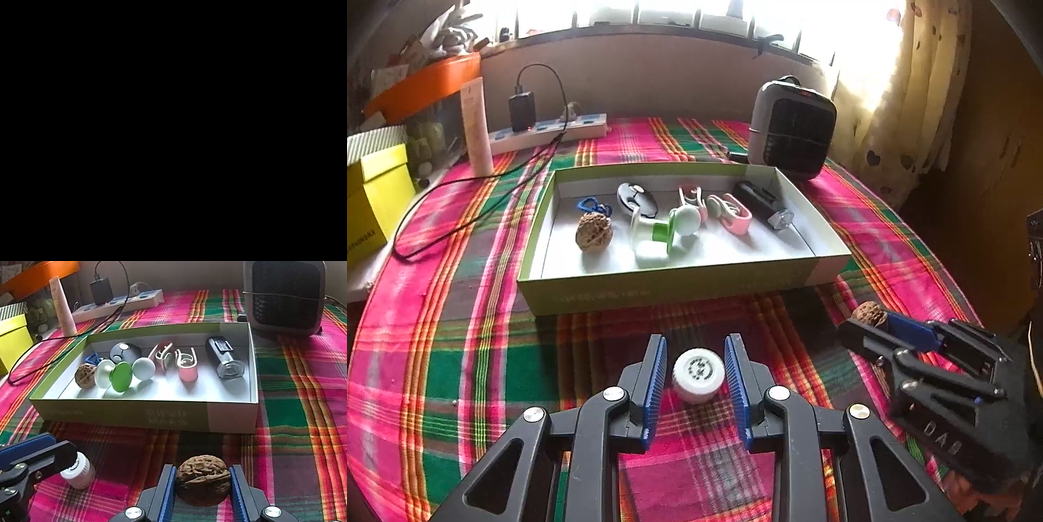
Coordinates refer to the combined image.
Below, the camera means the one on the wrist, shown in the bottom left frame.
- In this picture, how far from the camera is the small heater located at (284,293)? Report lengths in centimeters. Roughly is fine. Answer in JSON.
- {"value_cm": 24}
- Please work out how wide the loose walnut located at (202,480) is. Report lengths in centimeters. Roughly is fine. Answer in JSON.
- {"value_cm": 3}
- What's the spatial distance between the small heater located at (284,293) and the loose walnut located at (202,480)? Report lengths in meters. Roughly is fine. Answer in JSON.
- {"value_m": 0.27}
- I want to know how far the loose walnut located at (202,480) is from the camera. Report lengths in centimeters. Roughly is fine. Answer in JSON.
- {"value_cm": 10}
